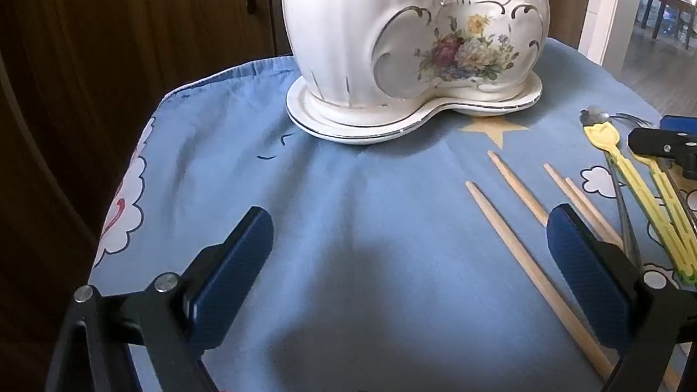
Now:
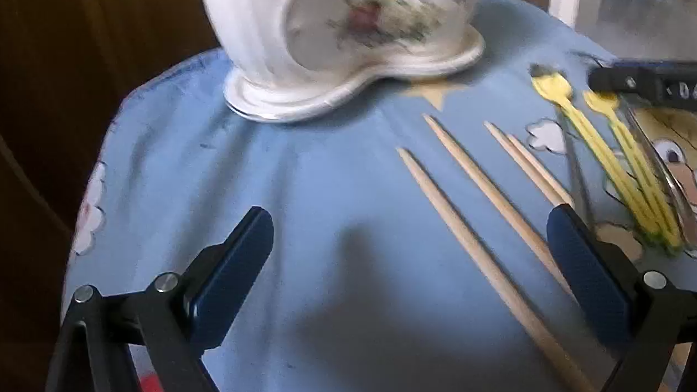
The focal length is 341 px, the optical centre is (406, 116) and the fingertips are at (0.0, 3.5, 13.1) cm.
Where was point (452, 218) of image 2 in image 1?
[522, 255]
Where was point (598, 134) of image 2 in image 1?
[643, 182]
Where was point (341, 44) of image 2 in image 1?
[421, 74]
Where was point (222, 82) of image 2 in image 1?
[279, 93]
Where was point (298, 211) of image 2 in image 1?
[365, 235]
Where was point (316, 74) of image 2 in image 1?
[393, 100]
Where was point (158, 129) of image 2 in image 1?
[208, 132]
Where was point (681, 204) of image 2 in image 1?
out of view
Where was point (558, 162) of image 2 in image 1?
[609, 206]
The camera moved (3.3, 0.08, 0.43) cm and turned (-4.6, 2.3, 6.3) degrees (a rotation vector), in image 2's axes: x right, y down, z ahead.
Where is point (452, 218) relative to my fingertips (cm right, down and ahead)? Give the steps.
Same point in image 1: (522, 255)
Lens distortion: too large to triangulate
Estimated depth ≈ 14.8 cm
Right of the camera ≈ 2.1 cm
Down from the camera ≈ 4.6 cm
Offset = (right, down, depth) - fingertips = (2.1, 4.6, 14.8) - (0.0, 3.5, 13.1) = (2.1, 1.1, 1.7) cm
If I closed now, would that point be between the fingertips? maybe
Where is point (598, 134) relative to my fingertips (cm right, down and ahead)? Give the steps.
Same point in image 1: (643, 182)
Lens distortion: too large to triangulate
Estimated depth ≈ 18.0 cm
Right of the camera ≈ 11.4 cm
Down from the camera ≈ 1.1 cm
Offset = (right, down, depth) - fingertips = (11.4, 1.1, 18.0) - (0.0, 3.5, 13.1) = (11.4, -2.4, 4.9) cm
If I closed now, would that point be between the fingertips? no
